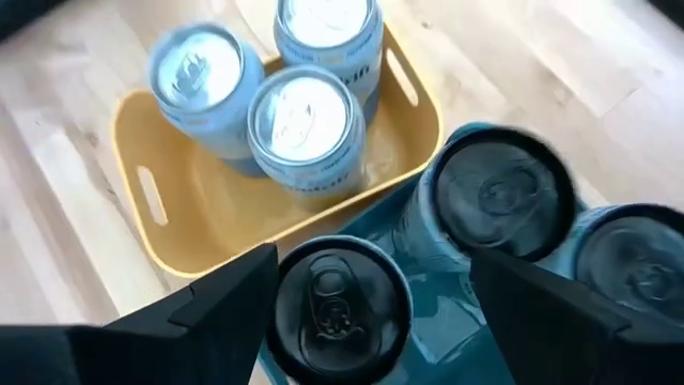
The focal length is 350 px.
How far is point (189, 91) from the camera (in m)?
0.189
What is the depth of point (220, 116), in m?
0.189
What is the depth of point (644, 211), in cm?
12.2
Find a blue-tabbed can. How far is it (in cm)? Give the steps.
Location: (326, 31)
Edge pixels: (285, 62), (381, 62)
Apparent size = 381 - 285 = 96 px
Real size: about 5.7 cm
Distance = focal length * real size / apparent size = 350 * 5.7 / 96 = 20.8 cm
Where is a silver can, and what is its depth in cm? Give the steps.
Location: (207, 75)
Edge pixels: (206, 24), (206, 148)
Apparent size = 148 - 24 = 124 px
Real size: about 7.1 cm
Distance = focal length * real size / apparent size = 350 * 7.1 / 124 = 20.0 cm
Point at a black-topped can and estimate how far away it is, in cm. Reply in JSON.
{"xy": [340, 325], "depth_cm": 11.1}
